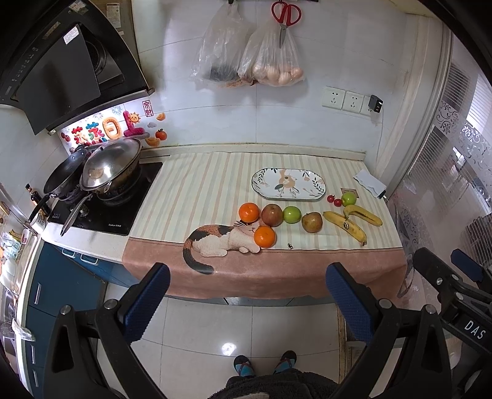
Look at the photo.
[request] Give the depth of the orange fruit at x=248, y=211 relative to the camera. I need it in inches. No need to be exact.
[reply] 23
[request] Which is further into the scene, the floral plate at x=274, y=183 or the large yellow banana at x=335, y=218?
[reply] floral plate
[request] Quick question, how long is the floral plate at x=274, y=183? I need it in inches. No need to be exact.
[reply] 11
